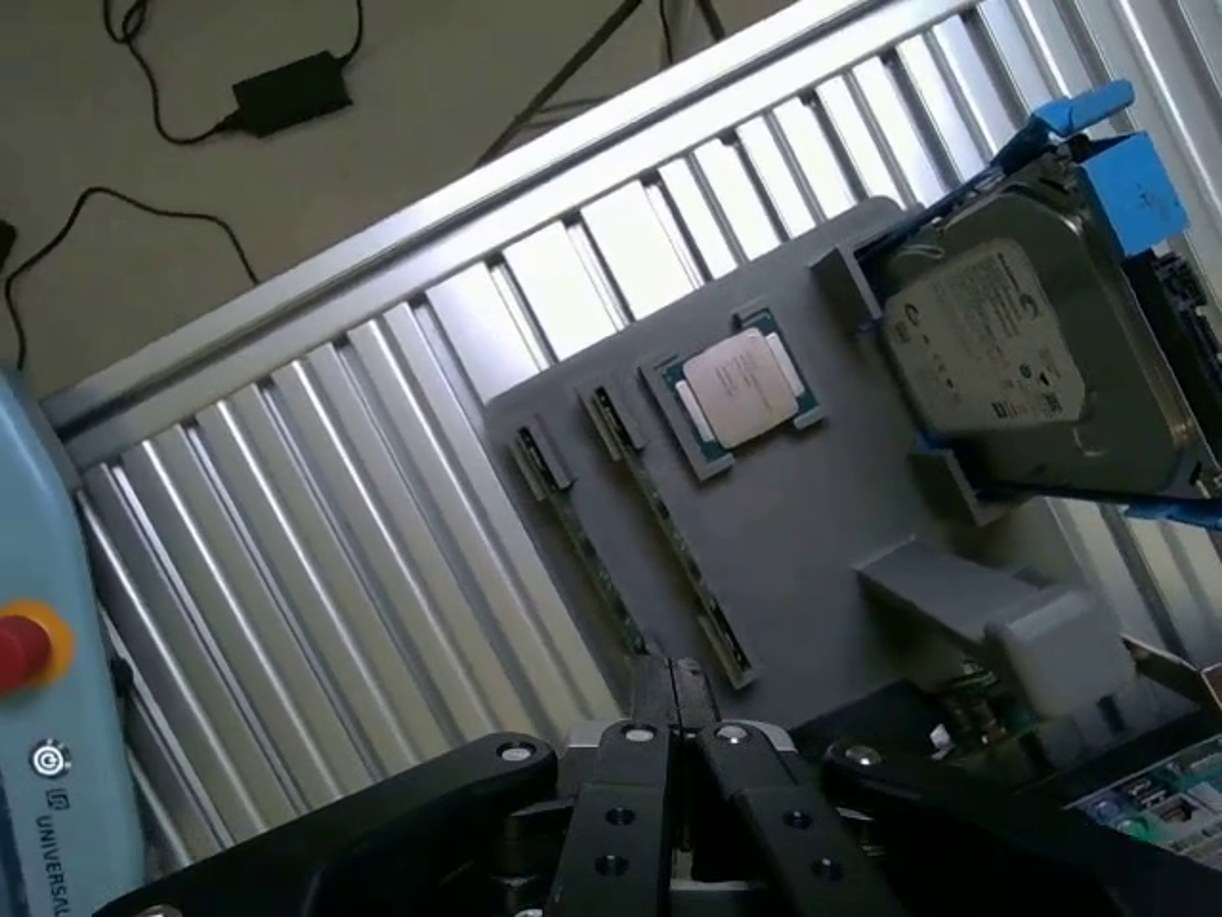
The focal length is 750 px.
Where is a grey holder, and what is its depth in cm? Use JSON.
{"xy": [821, 535], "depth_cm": 33.7}
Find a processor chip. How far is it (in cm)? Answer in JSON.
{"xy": [743, 392], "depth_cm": 32.0}
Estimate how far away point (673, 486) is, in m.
0.337
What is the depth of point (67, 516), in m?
0.308
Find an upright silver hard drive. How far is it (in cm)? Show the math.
Location: (1041, 346)
Edge pixels: (972, 191), (1128, 495)
Span in the image = √((1128 - 972)² + (495 - 191)²) = 342 px
True span ≈ 10.2 cm
Depth = focal length · true span / span in the image = 750 · 10.2 / 342 = 22.4 cm
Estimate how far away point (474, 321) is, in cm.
34.1
